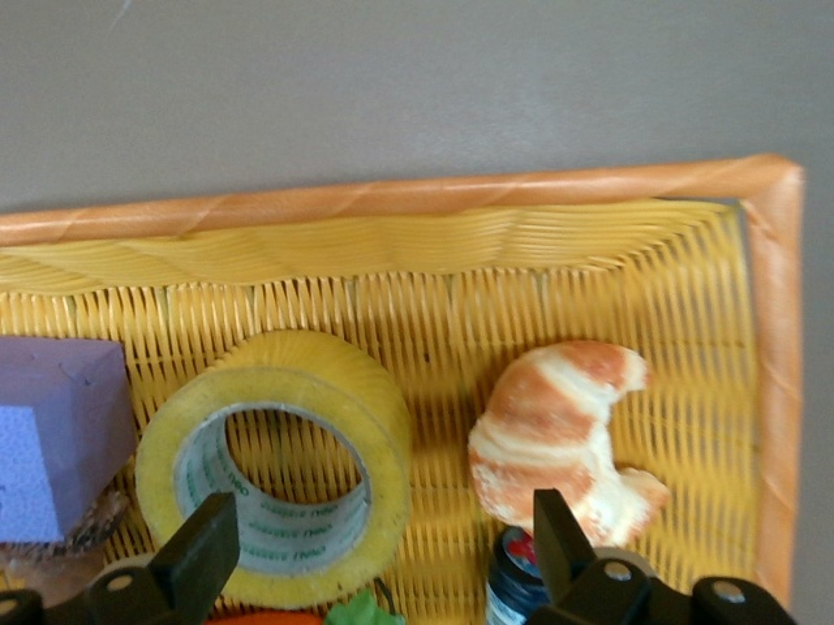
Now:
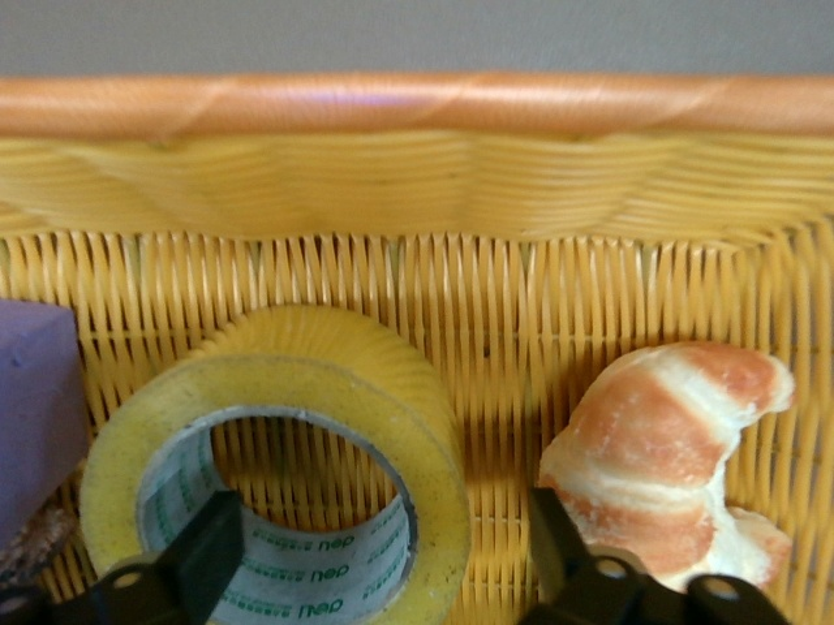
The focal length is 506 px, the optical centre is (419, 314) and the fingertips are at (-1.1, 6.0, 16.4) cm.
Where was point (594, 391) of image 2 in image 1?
[500, 381]
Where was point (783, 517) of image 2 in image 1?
[664, 473]
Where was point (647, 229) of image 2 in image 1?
[532, 261]
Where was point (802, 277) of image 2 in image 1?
[647, 289]
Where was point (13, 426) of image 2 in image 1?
[86, 427]
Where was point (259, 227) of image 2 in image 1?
[251, 276]
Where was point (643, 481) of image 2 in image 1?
[532, 444]
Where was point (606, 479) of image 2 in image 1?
[508, 445]
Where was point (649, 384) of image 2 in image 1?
[533, 374]
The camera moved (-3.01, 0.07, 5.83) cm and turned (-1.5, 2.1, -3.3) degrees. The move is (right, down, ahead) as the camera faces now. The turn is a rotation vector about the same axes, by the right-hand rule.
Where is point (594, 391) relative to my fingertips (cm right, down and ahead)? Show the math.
Same point in image 1: (500, 381)
Lens distortion: small
With the camera's turn undone = (500, 381) rotated by (1.5, -2.1, 3.3) degrees = (477, 371)
Parallax in x = 477 - 594 = -117 px
Pixels from centre = 477 - 419 = 58 px
Depth = (focal length · move right - pixels from centre · move ahead) / parallax = (506 · (-3.01) - 58 · 5.83) / (-117) = (-1523.06 - 338.14) / (-117) = -1861.2 / (-117) = 15.9 cm
Right of the camera = (x - centre x) · depth / focal length = (594 - 419) · 15.9 / 506 = 5.5 cm
Down from the camera = (y - centre y) · depth / focal length = (391 - 314) · 15.9 / 506 = 2.4 cm
From the fingertips = (right, down, depth) - fingertips = (5.5, 2.4, 15.9) - (-1.1, 6.0, 16.4) = (6.6, -3.6, -0.5) cm
Between the fingers? no
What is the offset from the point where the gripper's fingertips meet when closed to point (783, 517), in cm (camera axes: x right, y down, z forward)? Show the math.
Same point in image 1: (664, 473)
Lens distortion: small
With the camera's turn undone = (664, 473) rotated by (1.5, -2.1, 3.3) degrees = (631, 469)
Parallax in x = 631 - 783 = -152 px
Pixels from centre = 631 - 419 = 212 px
Depth = (focal length · move right - pixels from centre · move ahead) / parallax = (506 · (-3.01) - 212 · 5.83) / (-152) = (-1523.06 - 1235.96) / (-152) = -2759.02 / (-152) = 18.2 cm
Right of the camera ≈ 13.3 cm
Down from the camera ≈ 7.4 cm
From the fingertips = (right, down, depth) - fingertips = (13.3, 7.4, 18.2) - (-1.1, 6.0, 16.4) = (14.4, 1.4, 1.8) cm
Between the fingers? no
